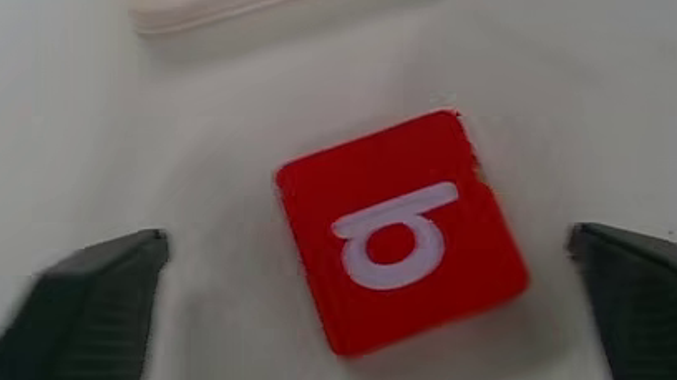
The red square tile @ (407, 249) — how wide is it in reality (centimeters)?
Answer: 3.2
Tell me the distance from the camera to the red square tile @ (407, 249). (Unit: centimeters)
Answer: 10.3
